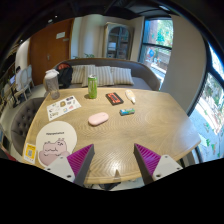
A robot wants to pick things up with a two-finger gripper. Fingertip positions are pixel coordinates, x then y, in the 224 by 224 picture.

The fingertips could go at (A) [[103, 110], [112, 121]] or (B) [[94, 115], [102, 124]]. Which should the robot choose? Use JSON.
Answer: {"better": "B", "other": "slips"}

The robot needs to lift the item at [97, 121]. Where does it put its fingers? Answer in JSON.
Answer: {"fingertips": [[98, 112], [108, 122]]}

